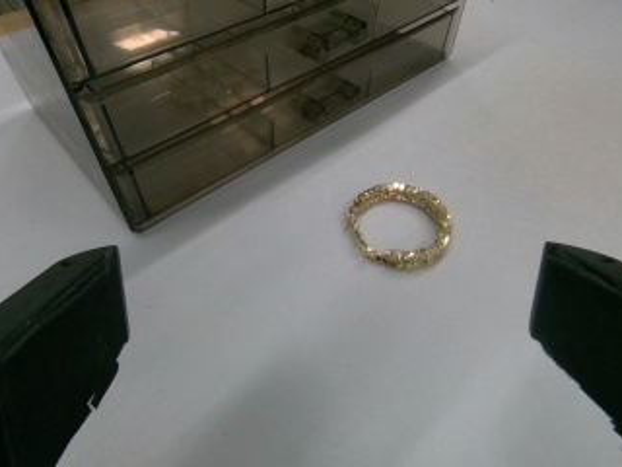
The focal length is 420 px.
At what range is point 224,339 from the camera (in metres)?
0.16

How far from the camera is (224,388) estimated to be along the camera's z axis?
145mm

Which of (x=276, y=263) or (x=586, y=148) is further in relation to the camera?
(x=586, y=148)

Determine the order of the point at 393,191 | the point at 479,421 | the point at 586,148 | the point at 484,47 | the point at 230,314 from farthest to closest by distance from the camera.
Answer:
1. the point at 484,47
2. the point at 586,148
3. the point at 393,191
4. the point at 230,314
5. the point at 479,421

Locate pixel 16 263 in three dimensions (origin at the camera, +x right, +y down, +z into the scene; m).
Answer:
(-0.127, 0.013, 0.173)

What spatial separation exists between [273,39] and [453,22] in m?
0.15

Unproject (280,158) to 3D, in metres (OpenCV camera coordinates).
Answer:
(-0.016, -0.039, 0.221)

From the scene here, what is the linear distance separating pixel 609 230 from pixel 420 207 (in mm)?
84

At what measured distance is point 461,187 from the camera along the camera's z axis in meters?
0.21

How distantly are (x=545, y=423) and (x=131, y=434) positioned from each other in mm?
136

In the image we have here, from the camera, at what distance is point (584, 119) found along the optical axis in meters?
0.25

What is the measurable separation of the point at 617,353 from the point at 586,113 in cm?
22.8

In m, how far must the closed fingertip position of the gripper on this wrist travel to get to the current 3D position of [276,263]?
0.07

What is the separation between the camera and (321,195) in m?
0.20

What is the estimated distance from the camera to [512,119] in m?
0.25

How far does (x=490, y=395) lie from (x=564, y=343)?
74 mm

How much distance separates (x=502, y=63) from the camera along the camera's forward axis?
28.9 cm

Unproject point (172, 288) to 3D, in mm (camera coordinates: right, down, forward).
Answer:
(-57, 23, 169)

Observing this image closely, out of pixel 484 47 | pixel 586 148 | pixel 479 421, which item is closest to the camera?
pixel 479 421

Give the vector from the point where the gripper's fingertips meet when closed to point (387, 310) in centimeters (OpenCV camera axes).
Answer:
(2.7, 2.2, 5.3)

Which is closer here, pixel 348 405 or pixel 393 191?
pixel 348 405

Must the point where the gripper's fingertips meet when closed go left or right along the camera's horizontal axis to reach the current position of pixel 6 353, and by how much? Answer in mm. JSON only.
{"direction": "left", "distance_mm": 42}

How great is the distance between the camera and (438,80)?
0.27 meters

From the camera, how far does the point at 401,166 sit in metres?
0.22

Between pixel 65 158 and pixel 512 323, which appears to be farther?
pixel 65 158

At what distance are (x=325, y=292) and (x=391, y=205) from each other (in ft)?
0.19

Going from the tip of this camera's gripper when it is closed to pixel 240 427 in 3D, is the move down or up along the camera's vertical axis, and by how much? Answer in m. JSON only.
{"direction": "down", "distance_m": 0.056}
